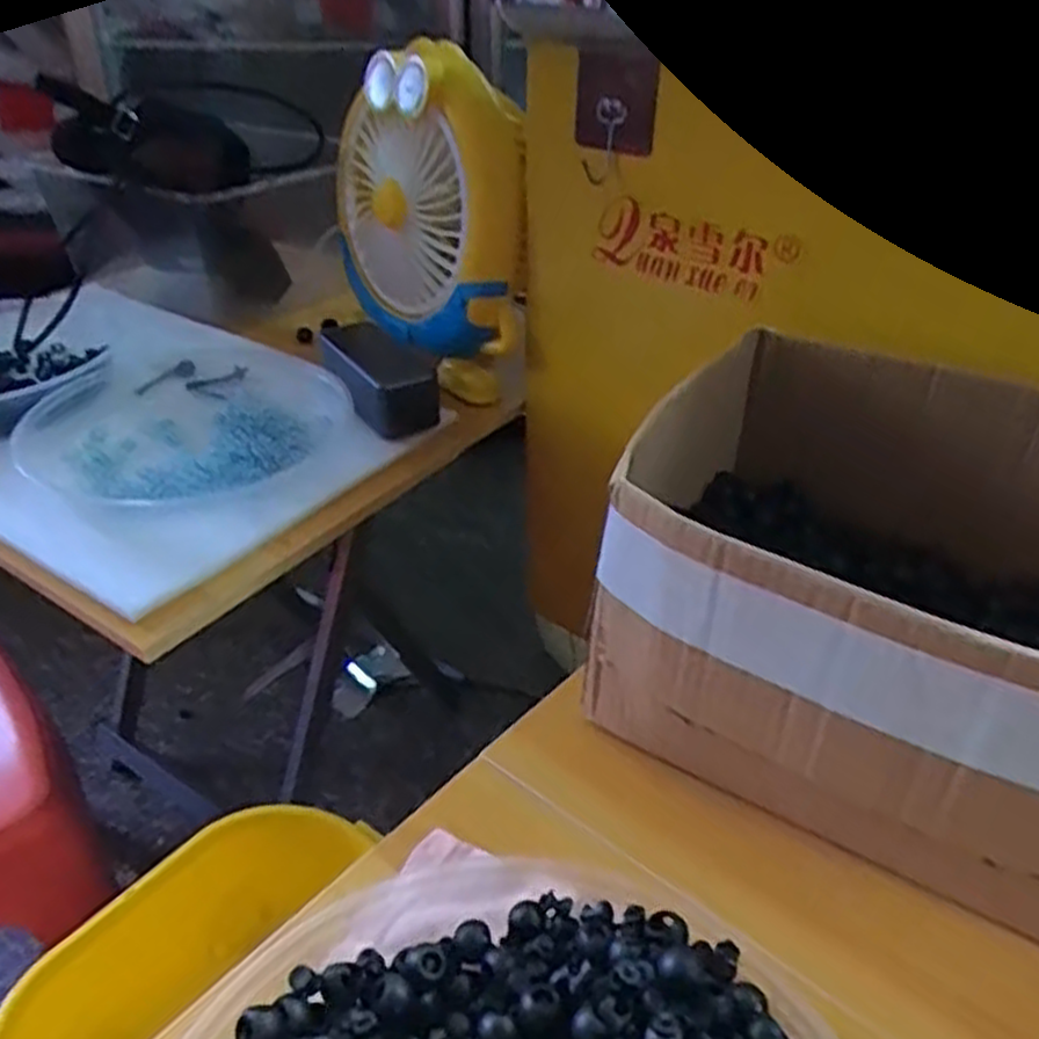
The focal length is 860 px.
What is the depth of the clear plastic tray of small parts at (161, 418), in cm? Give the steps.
Edges: (10, 448), (351, 407)
True size ≈ 28.3 cm
Size in the image = sqrt((351 - 10)^2 + (448 - 407)^2) = 343 px
Distance from the camera = focal length * true size / size in the image = 860 * 28.3 / 343 = 71.0 cm
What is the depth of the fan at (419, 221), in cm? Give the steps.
Edges: (449, 41), (449, 394)
True size ≈ 31.4 cm
Size in the image = 394 - 41 = 353 px
Distance from the camera = focal length * true size / size in the image = 860 * 31.4 / 353 = 76.5 cm
